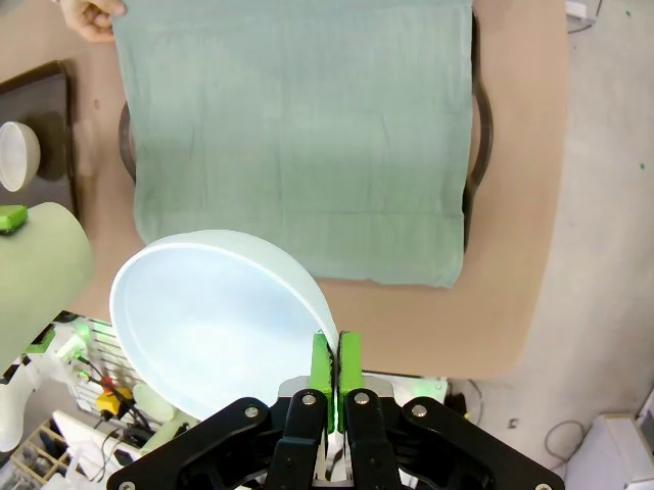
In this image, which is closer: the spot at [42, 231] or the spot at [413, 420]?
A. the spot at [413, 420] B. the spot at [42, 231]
A
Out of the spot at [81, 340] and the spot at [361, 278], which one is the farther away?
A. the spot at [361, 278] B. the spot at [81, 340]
B
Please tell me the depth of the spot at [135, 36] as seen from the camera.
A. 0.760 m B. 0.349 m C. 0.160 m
B
